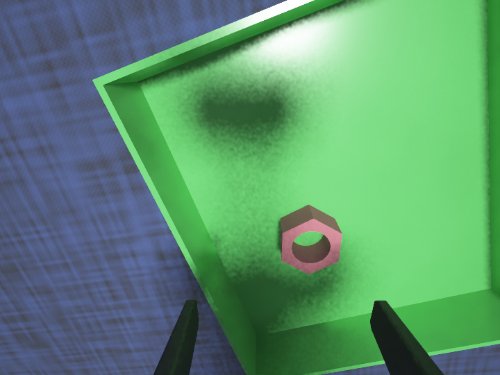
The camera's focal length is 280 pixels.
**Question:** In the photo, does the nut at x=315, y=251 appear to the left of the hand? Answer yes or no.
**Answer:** no

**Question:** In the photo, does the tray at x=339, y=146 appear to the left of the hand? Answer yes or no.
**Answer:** no

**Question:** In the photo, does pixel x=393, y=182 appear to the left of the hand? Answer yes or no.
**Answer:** no

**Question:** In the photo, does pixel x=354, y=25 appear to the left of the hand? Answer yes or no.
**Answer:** no

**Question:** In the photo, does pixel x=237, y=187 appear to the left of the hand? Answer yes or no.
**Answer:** yes

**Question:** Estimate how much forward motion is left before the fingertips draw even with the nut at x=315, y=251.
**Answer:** That'd be 4.5 cm.

